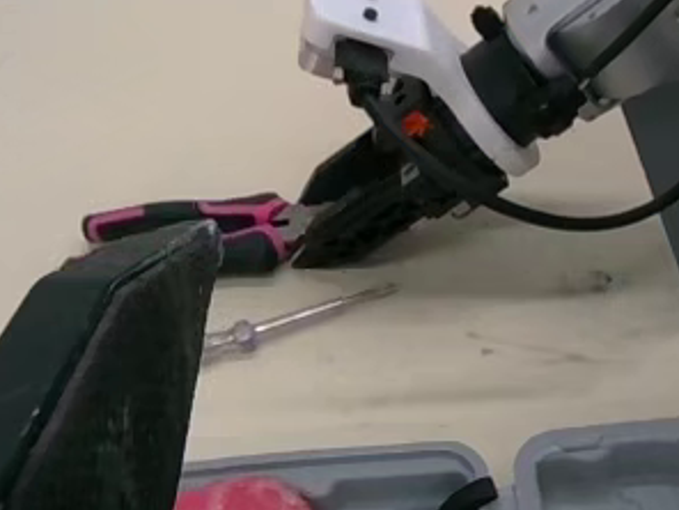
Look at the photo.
From where this photo was taken, how far away is the point at (239, 212)? 42.8 centimetres
What is the distance between the camera and the point at (154, 223)? 44.3 centimetres
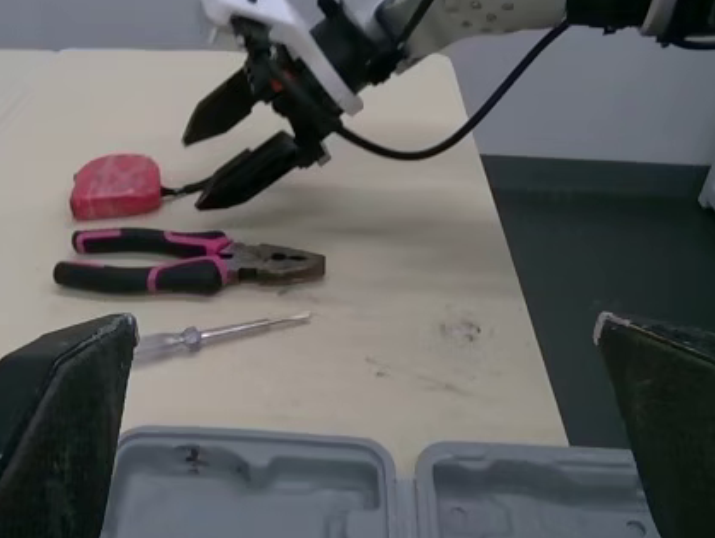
From where this photo was taken, how far away is the point at (560, 19)? 34.8 centimetres
What is the distance between the camera and the point at (418, 412)? 32.5 centimetres
